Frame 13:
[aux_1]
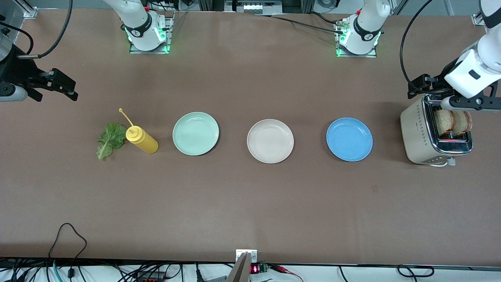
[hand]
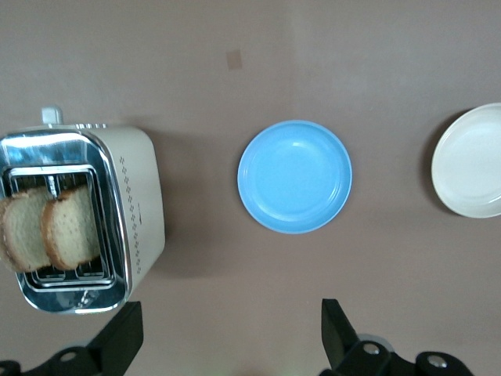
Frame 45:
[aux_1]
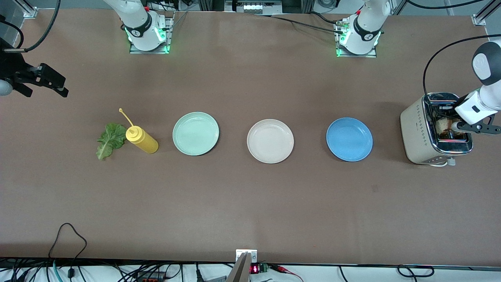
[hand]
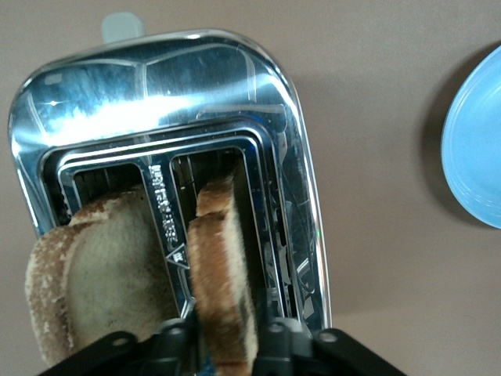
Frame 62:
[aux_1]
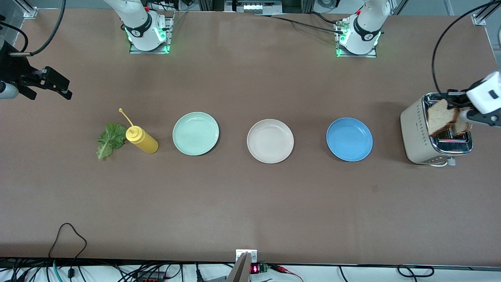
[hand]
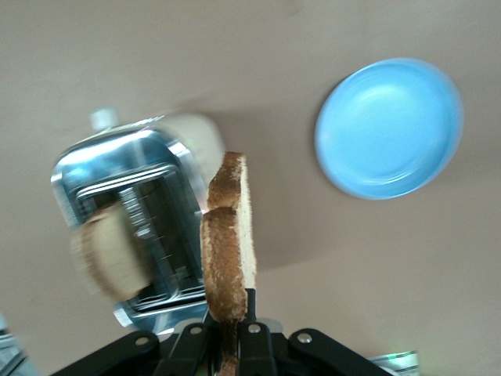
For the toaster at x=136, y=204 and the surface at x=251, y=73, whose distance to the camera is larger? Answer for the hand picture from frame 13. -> surface at x=251, y=73
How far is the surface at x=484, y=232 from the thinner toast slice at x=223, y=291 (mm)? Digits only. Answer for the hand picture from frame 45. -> 345
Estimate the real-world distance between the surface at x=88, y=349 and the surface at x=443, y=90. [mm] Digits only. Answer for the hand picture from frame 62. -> 789
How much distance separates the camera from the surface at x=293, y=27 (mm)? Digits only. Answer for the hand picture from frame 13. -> 498
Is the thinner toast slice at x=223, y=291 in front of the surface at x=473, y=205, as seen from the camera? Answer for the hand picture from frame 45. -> Yes.
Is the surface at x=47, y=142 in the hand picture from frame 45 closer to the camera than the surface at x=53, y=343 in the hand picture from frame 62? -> Yes.
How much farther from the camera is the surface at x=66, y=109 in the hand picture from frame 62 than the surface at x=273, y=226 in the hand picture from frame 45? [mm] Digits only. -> 314
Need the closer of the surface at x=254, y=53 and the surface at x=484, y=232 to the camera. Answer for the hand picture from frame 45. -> surface at x=254, y=53
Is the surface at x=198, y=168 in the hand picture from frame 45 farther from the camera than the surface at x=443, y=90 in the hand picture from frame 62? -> No.
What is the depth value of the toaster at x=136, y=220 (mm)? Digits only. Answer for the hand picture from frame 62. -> 322
